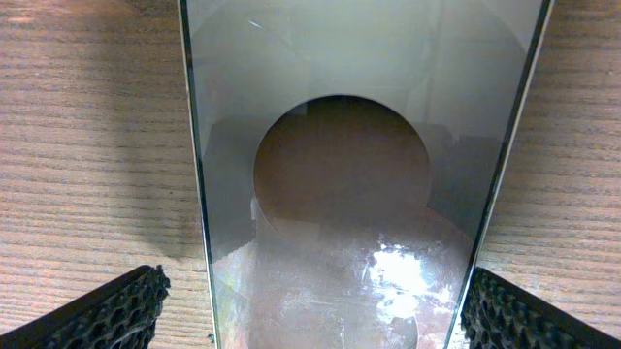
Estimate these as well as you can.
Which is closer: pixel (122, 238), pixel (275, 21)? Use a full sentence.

When pixel (122, 238) and pixel (275, 21) are compared by distance to the camera, the closer is pixel (275, 21).

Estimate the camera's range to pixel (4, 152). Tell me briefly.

In camera coordinates, pixel (4, 152) has a depth of 0.096 m.

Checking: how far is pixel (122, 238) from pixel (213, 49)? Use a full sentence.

A straight line from pixel (122, 238) to pixel (213, 49) would be 0.071 m long.

